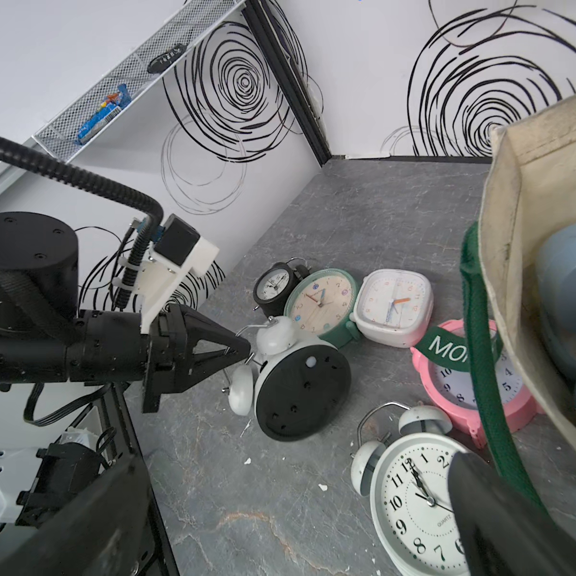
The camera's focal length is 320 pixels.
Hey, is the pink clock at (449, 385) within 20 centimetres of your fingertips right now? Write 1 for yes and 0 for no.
0
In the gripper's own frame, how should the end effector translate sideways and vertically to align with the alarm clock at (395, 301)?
12.4 centimetres right and 11.6 centimetres down
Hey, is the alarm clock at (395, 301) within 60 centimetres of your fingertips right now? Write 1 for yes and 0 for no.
1
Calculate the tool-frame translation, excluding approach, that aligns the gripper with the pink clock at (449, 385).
15.5 centimetres right and 14.6 centimetres down
